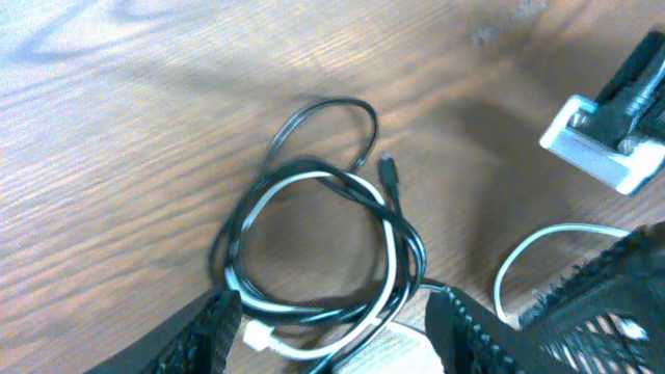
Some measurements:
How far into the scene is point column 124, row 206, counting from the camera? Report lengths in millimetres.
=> 244 millimetres.
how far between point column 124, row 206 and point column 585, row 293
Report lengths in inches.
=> Roughly 10.9 inches.
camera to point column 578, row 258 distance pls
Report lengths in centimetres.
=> Approximately 22.3 centimetres.
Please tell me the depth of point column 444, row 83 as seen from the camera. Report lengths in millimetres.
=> It's about 272 millimetres away.
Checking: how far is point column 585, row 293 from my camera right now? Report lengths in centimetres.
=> About 12.4 centimetres.
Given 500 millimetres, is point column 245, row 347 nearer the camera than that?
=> yep
